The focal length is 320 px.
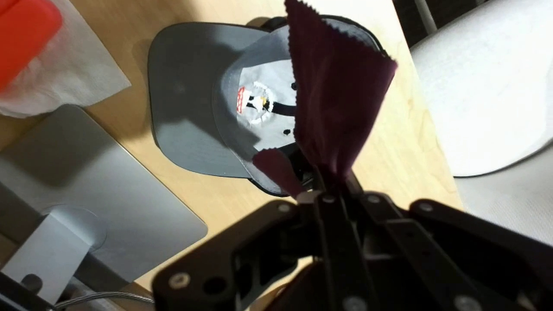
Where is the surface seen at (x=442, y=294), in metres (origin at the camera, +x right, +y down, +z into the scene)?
(0.037, 0.032, 0.072)

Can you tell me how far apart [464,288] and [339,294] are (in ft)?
0.096

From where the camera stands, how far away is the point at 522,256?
9.5cm

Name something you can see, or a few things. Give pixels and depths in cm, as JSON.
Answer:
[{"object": "purple cloth", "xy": [341, 91], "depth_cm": 14.0}, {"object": "chair", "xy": [497, 86], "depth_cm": 73.2}, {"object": "grey hat", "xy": [185, 99], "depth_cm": 35.3}]

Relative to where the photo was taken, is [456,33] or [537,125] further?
[537,125]

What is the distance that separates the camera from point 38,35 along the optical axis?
0.306 meters

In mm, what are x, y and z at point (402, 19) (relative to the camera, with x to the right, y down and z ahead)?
(429, -473, 1093)

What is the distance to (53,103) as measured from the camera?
34.4 centimetres

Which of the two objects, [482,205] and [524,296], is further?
[482,205]

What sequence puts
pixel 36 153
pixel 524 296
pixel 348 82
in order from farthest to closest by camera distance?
pixel 36 153
pixel 348 82
pixel 524 296

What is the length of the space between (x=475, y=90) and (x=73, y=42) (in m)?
0.780

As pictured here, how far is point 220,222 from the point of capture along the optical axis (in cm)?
45.6

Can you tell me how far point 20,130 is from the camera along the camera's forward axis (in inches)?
14.06

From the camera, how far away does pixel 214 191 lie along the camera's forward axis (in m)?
0.430

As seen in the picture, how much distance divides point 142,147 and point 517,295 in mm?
381

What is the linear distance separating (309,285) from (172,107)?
31.2 cm

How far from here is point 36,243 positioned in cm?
37.0

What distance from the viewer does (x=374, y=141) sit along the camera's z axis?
0.424 metres
